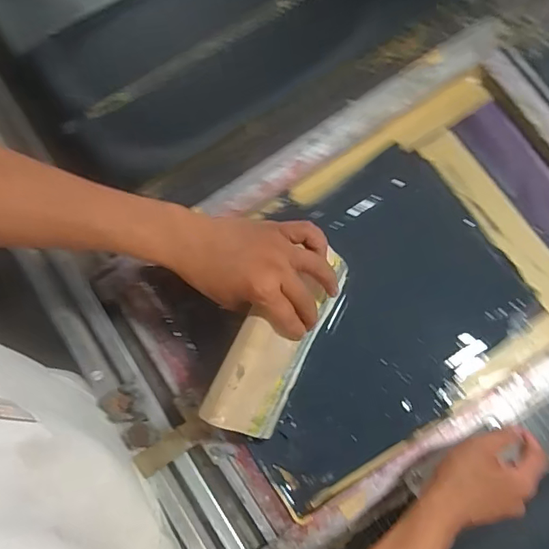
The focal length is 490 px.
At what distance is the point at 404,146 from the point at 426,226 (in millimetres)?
105

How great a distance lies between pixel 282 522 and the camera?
1.596 ft

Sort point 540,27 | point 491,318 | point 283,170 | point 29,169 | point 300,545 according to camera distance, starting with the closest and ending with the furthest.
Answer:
point 29,169
point 300,545
point 491,318
point 283,170
point 540,27

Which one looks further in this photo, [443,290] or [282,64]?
[282,64]

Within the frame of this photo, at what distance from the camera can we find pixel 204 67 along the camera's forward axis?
2.347 feet

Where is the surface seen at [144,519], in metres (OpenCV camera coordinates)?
(-0.115, 0.217, 0.414)

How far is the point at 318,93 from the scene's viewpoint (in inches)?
27.25

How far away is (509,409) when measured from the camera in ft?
1.617

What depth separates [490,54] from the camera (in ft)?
2.080

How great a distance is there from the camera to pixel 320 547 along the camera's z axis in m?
0.473

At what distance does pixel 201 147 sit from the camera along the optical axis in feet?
2.195

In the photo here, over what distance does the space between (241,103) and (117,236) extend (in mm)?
348

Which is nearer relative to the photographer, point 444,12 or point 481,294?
point 481,294

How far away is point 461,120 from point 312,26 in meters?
0.244

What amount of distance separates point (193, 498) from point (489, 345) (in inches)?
14.70

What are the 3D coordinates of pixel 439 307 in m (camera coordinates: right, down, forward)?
(0.195, 0.041, 0.572)

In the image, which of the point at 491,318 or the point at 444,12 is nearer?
the point at 491,318

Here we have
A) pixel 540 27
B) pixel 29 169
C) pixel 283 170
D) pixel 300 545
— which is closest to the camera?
pixel 29 169

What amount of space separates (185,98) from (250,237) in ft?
1.148

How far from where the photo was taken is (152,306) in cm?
57.6

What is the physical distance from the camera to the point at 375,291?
1.928 ft

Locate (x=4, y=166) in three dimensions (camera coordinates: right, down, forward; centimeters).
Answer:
(-19.1, -7.2, 38.5)

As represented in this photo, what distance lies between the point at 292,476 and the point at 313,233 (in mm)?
271
